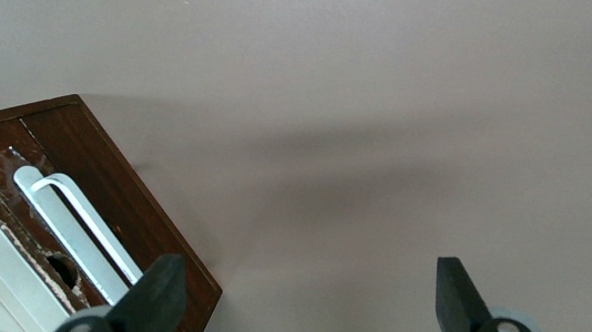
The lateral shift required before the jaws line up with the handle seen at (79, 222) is twenty-seven centimetres to the left.
